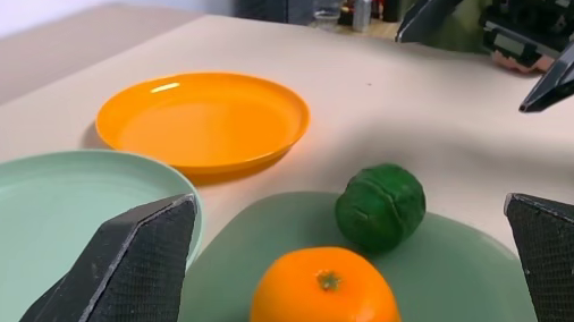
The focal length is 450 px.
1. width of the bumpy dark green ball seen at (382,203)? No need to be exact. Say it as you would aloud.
sixty millimetres
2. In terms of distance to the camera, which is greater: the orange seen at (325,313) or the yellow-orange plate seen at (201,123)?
the yellow-orange plate
